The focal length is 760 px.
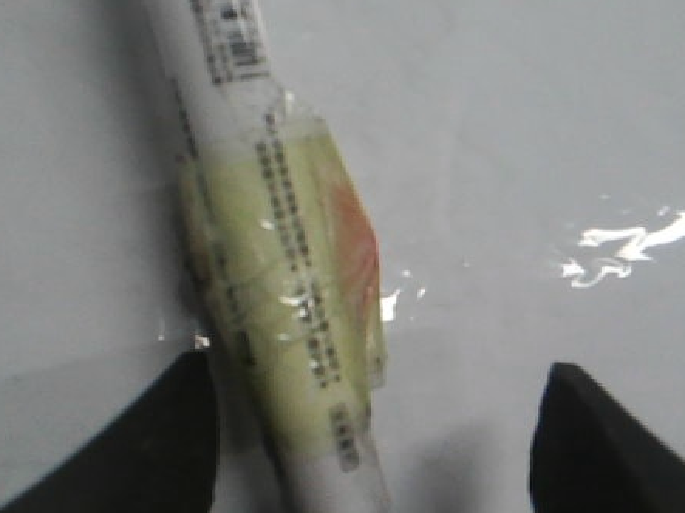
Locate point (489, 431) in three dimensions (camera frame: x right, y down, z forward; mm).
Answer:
(29, 34, 152)

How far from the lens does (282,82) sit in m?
0.135

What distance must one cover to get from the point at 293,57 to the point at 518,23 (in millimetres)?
48

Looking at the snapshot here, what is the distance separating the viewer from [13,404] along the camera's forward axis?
0.126 meters

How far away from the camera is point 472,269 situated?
0.488ft

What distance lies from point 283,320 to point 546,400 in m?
0.038

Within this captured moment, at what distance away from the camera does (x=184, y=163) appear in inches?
4.19

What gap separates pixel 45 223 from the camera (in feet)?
0.410

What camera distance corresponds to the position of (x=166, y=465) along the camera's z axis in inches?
3.55

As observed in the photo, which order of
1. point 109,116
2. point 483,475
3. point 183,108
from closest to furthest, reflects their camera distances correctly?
point 183,108 → point 109,116 → point 483,475

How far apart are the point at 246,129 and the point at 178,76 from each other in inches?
0.45

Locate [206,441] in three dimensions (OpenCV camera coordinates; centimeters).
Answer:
(-1.8, 2.5, 10.7)

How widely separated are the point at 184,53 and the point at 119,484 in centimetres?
5.4

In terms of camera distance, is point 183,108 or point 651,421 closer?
point 183,108

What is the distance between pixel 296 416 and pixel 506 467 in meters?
0.063

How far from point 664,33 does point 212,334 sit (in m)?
0.114

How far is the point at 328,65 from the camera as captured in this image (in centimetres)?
13.8

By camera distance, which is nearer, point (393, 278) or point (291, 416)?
point (291, 416)

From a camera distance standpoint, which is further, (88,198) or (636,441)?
(88,198)

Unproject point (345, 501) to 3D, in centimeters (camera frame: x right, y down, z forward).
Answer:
(0.1, 3.4, 11.0)

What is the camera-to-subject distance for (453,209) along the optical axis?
14.7 cm

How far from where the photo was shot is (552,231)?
154 millimetres

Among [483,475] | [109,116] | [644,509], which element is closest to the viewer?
[644,509]
